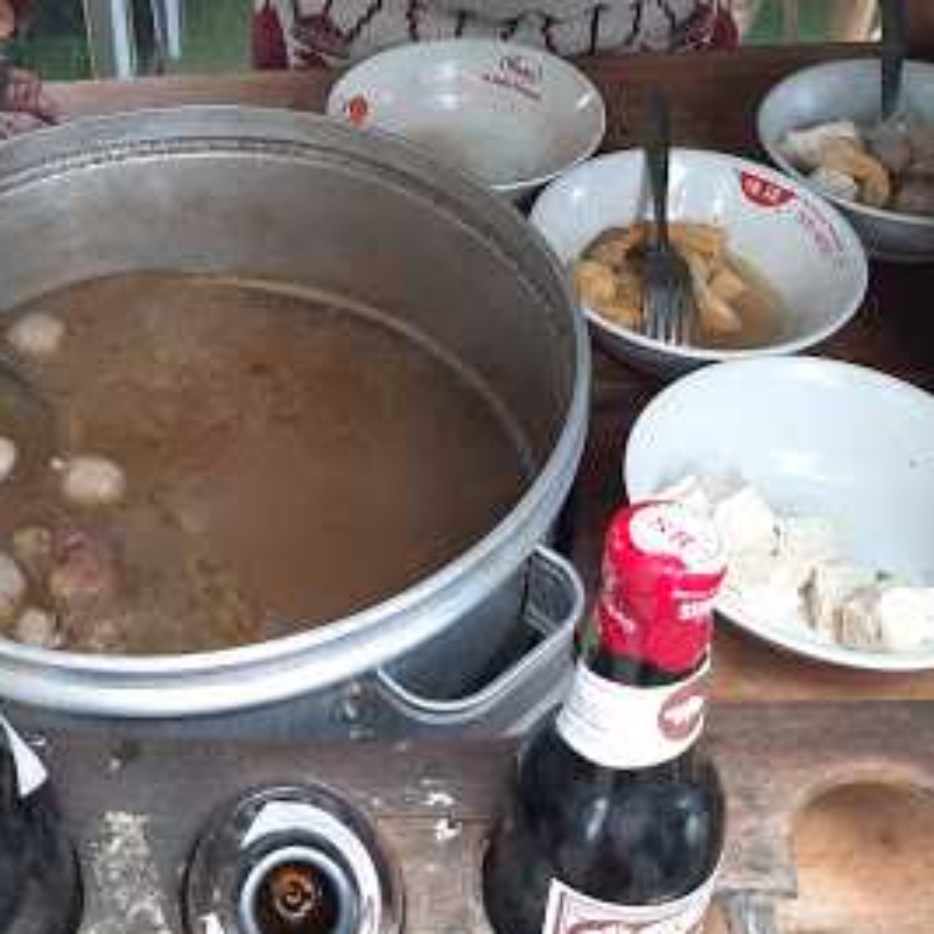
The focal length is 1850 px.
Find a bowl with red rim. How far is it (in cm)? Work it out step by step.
Position in the image: (753, 239)
Edges: (536, 201), (865, 285)
Size in pixels = sqrt((865 - 536)^2 + (285 - 201)^2) = 340 px
Physical size ≈ 17.9 cm
Distance = focal length * physical size / size in pixels = 1850 * 17.9 / 340 = 97.4 cm
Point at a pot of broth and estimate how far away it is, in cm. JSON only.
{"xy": [222, 432], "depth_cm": 89.7}
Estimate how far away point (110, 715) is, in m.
0.65
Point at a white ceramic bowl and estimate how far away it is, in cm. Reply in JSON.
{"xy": [865, 487], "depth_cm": 84.4}
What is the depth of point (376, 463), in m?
0.88
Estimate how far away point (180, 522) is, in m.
0.85
